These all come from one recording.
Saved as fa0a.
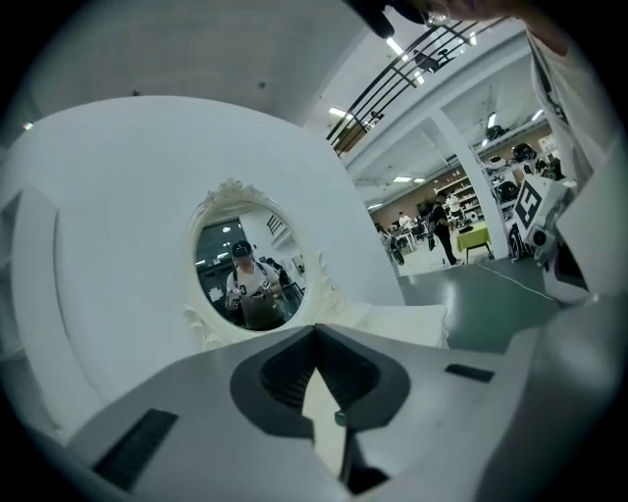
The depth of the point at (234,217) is 1.9 feet.
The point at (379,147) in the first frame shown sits 7.6 feet from the camera.
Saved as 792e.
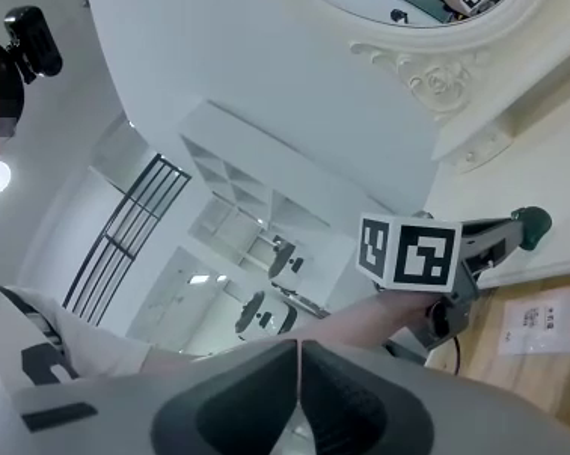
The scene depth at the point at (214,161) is 4.3 feet.
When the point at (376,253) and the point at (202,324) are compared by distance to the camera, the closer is the point at (376,253).
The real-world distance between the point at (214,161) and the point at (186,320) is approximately 12.0 feet.
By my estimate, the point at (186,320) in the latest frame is 12.9 feet from the camera.
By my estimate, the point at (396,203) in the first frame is 18.9 feet from the camera.
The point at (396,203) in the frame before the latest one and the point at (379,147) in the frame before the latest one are 13.8 feet apart.
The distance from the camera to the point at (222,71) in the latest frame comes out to 2.9 feet.
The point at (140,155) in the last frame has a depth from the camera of 12.2 feet.
